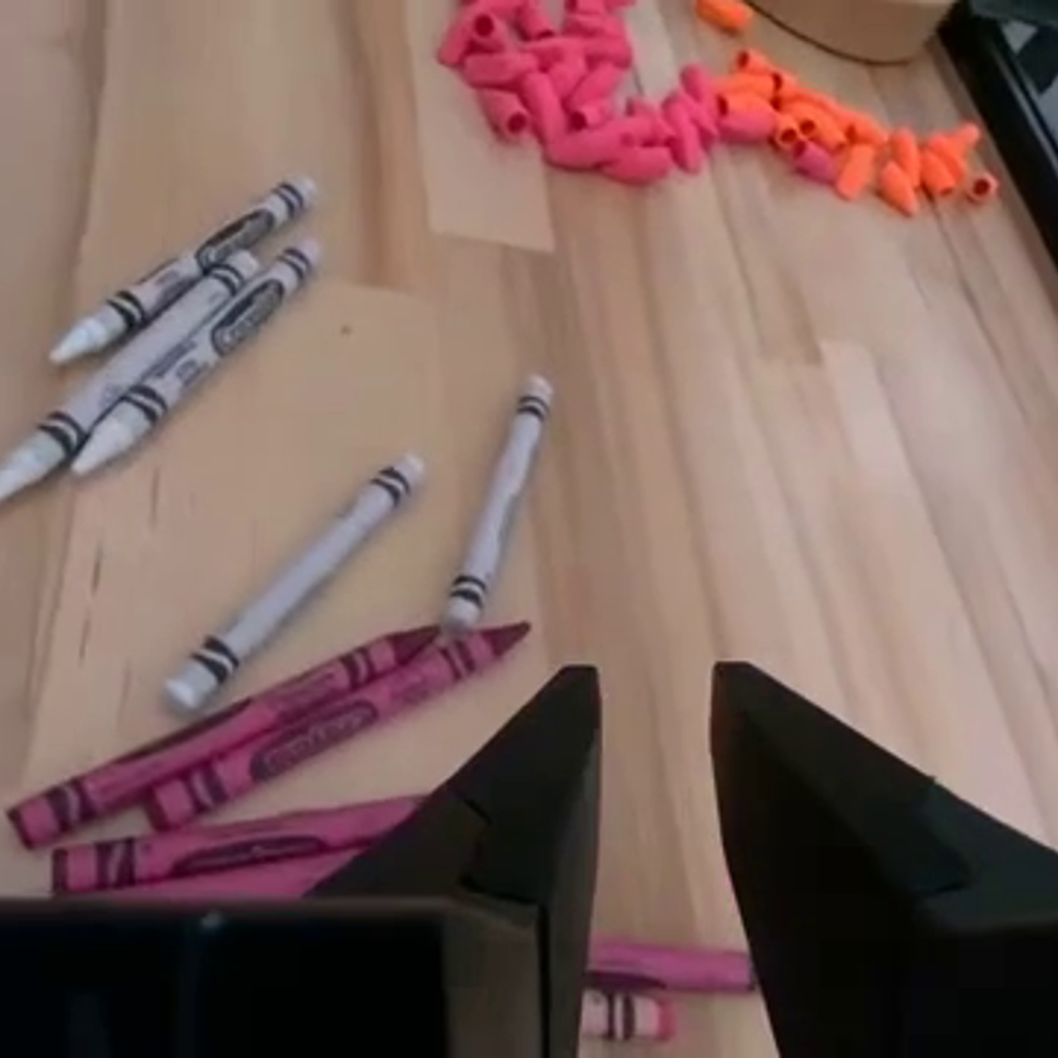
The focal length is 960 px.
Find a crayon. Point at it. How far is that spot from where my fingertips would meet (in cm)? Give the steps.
Where the fingertips would meet: at (670, 699), depth ≈ 10.9 cm
Crayon: at (224, 777), depth ≈ 18.6 cm
Ahead = object depth - fingertip depth = 18.6 - 10.9 = 7.7 cm
Right of the fingertips ≈ -8.0 cm
Down from the fingertips ≈ 2.8 cm
Straight-line distance = √(ahead² + right² + down²) = √(7.7² + (-8.0)² + 2.8²) = 11.5 cm
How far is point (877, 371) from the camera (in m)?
0.340
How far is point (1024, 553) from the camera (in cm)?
32.3
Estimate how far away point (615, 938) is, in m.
0.206
